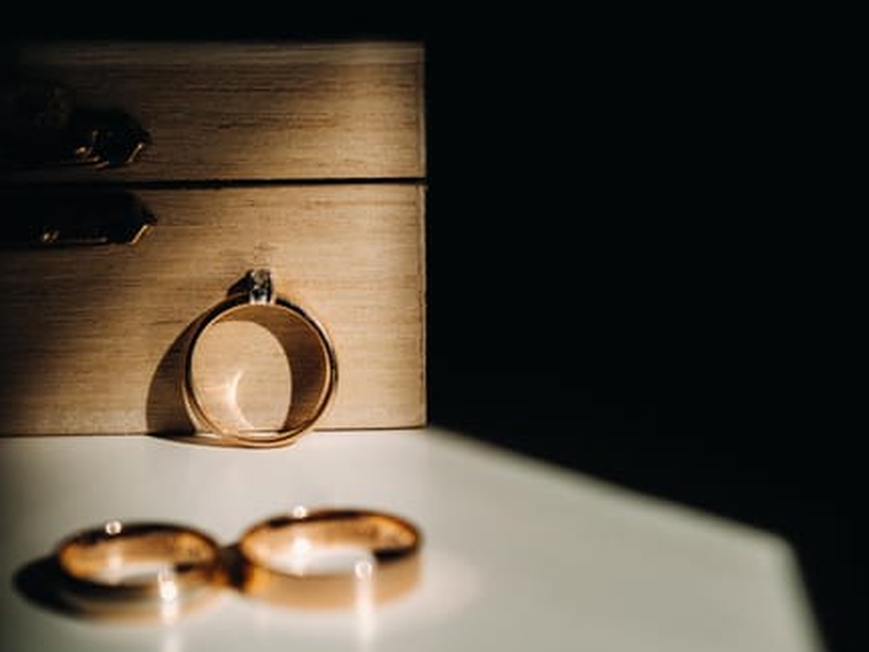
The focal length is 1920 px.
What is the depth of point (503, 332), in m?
0.317
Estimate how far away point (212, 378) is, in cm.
26.6
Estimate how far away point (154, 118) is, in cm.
25.9
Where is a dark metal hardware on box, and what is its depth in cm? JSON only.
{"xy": [33, 134], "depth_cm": 25.7}
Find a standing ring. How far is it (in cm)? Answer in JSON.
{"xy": [297, 356], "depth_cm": 26.6}
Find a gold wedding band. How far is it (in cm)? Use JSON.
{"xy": [329, 558], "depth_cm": 22.8}
